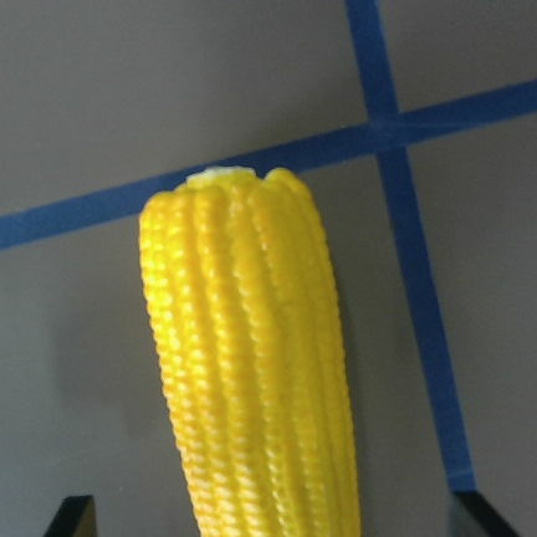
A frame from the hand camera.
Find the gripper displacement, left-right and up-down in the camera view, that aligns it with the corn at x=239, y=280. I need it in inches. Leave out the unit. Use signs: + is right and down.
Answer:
-0.3, -2.5
